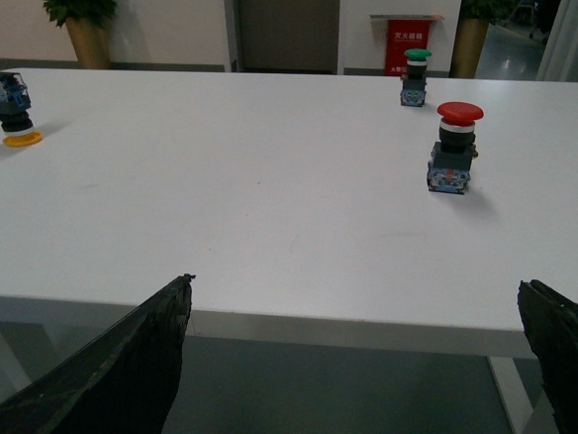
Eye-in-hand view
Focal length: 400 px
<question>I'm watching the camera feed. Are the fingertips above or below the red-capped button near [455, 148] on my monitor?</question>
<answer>below</answer>
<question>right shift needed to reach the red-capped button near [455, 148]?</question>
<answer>yes</answer>
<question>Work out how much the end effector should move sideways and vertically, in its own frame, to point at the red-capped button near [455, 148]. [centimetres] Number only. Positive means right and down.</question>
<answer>(11.1, 6.1)</answer>
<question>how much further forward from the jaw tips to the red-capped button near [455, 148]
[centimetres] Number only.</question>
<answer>24.2</answer>
